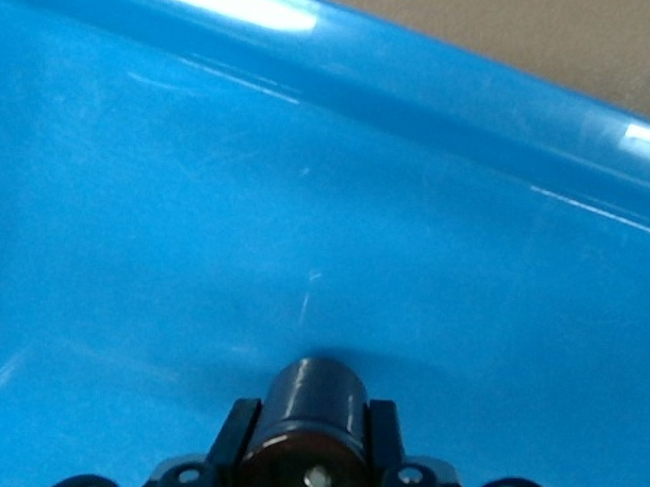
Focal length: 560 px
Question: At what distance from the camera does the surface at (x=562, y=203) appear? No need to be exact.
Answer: It's roughly 16 cm from the lens.

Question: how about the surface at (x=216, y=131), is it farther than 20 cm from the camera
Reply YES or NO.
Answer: NO

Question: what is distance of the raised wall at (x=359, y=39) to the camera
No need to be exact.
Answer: Estimated at 12 cm.

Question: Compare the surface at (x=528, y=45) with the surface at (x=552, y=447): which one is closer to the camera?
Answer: Should be the surface at (x=528, y=45).

